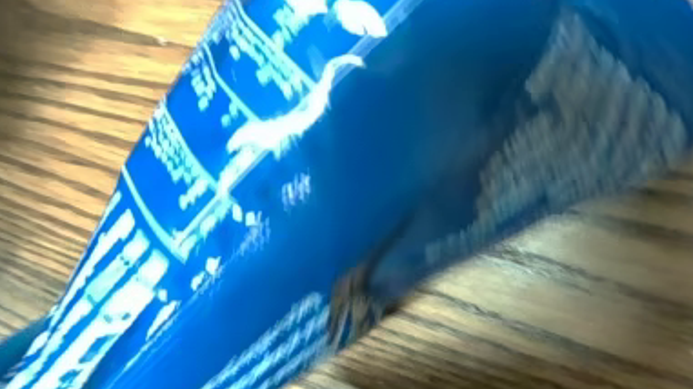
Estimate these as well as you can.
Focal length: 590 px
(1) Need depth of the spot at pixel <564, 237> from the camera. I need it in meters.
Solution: 0.093 m
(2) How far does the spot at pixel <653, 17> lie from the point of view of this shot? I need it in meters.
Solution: 0.086 m
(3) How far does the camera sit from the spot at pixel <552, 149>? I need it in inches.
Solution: 3.4 in
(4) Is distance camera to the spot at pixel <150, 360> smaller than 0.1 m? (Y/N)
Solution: Y
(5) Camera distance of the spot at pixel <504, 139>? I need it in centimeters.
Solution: 8.1 cm
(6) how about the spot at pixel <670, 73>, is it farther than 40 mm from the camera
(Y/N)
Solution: Y
